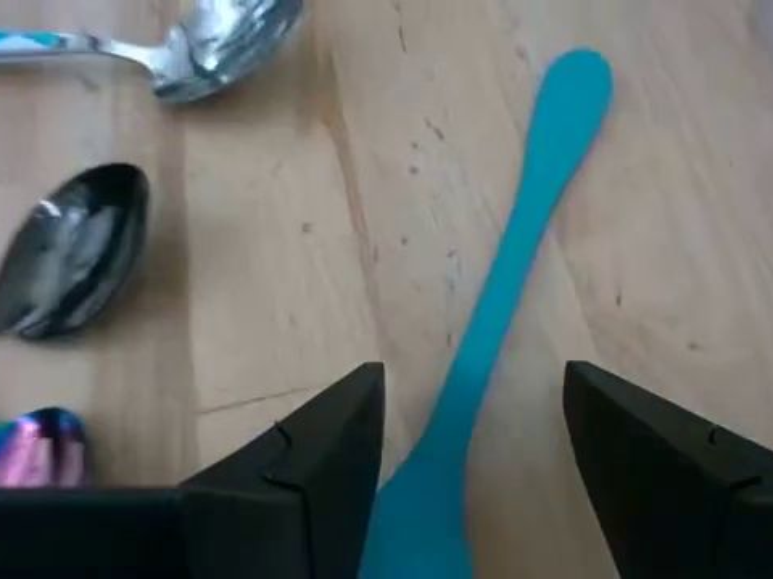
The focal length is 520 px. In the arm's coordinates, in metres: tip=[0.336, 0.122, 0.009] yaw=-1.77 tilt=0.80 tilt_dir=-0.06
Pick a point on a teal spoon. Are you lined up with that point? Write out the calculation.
Teal spoon: pixel (509, 275)
Going straight down, the gripper lands at: (473, 389)
Offset right in the picture ≈ 0.010 m
Offset up in the picture ≈ 0.027 m
Picture right, in the arm's axes = (cos(yaw), sin(yaw)) = (cos(-1.77), sin(-1.77)) = (-0.198, -0.980)
Picture up, in the arm's axes = (-sin(yaw), cos(yaw)) = (0.980, -0.198)
Move = offset right · picture right + offset up · picture up = 0.010 · (-0.198, -0.980) + 0.027 · (0.980, -0.198) = (0.024, -0.015) m
Target = tip + move = (0.336, 0.122) + (0.024, -0.015) = (0.360, 0.107) m
Length of the move = √(0.024² + (-0.015)²) = 0.028 m
Lined up (within 0.02 m)? 0.028 ≥ 0.02, so no
